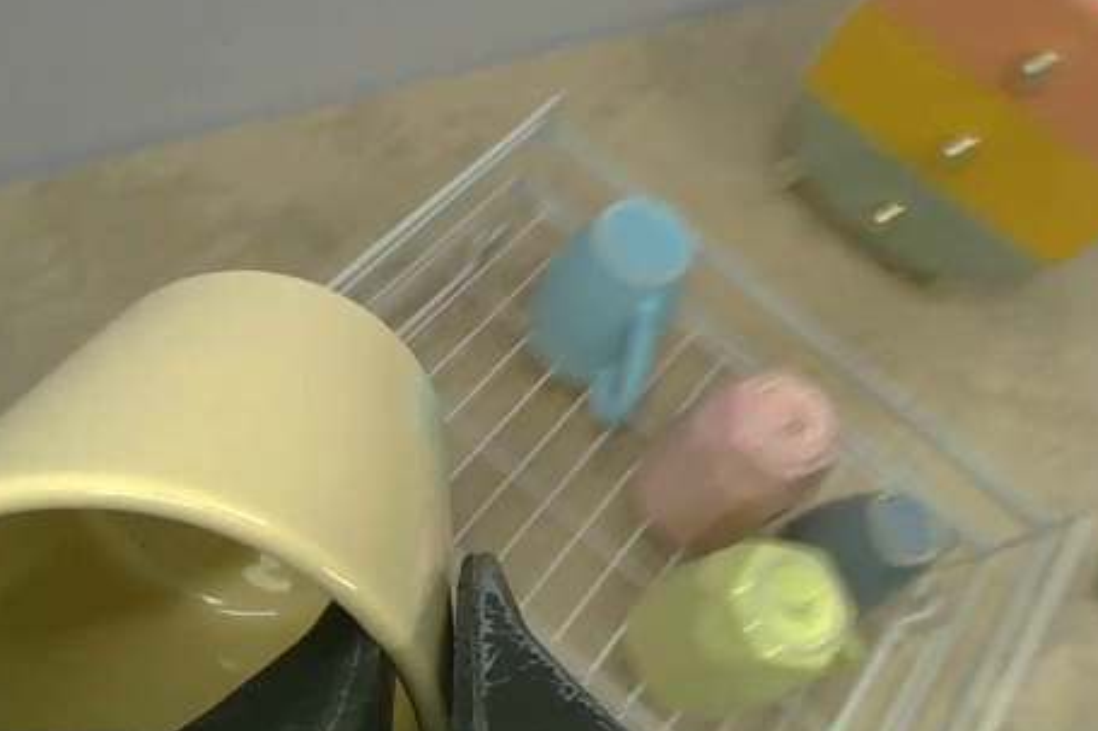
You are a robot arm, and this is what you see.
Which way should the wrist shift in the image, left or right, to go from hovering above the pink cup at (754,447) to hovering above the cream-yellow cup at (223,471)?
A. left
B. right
A
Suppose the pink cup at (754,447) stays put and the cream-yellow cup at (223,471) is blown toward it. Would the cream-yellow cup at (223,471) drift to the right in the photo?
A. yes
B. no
A
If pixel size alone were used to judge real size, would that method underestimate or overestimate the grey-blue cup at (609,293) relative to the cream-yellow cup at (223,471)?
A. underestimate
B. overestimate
A
